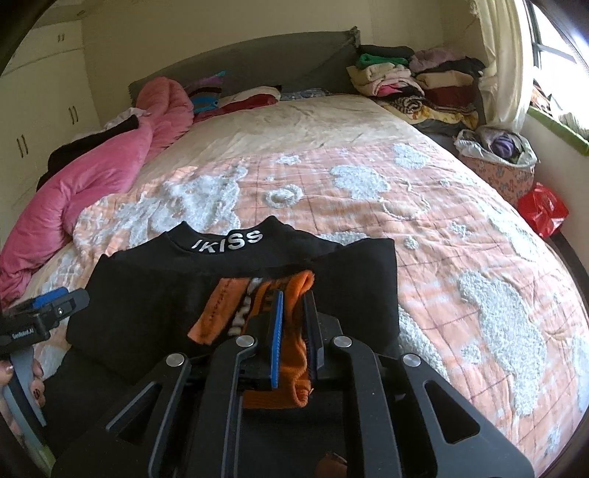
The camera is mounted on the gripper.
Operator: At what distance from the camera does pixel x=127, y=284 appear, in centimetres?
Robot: 21.4 centimetres
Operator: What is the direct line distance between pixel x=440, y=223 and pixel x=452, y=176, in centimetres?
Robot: 17.5 centimetres
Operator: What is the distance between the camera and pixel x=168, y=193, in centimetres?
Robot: 42.6 centimetres
